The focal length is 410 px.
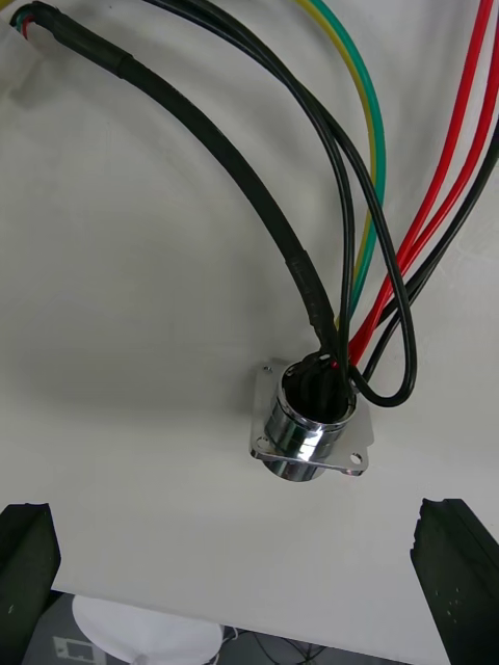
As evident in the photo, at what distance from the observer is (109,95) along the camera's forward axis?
0.10 metres

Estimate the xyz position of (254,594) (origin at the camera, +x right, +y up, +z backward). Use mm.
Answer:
(4, -115, -176)

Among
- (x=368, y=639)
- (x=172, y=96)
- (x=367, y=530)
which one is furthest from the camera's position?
(x=368, y=639)

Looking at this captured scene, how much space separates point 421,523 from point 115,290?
0.10 metres

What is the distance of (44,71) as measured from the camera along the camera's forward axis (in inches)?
3.95

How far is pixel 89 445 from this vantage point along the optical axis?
0.494 ft

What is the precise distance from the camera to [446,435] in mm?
130

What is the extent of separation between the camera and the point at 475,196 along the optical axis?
9.4 centimetres

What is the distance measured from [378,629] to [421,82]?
0.21 m

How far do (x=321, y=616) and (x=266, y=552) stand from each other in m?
0.05

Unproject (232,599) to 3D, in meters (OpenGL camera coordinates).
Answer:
(-0.006, -0.119, -0.179)

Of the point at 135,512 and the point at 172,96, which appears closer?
the point at 172,96

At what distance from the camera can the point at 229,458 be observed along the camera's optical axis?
0.14 m

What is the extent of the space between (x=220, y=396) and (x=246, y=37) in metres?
0.10

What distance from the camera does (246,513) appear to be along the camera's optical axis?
0.15 metres

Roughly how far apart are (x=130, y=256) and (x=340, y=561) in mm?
140

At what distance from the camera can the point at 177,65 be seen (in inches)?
3.79

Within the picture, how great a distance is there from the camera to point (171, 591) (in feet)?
0.60

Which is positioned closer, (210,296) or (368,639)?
(210,296)

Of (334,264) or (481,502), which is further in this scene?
(481,502)

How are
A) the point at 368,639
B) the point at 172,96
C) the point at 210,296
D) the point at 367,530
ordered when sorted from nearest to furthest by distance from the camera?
1. the point at 172,96
2. the point at 210,296
3. the point at 367,530
4. the point at 368,639

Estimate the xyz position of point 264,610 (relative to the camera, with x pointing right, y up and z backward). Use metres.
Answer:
(0.008, -0.125, -0.180)
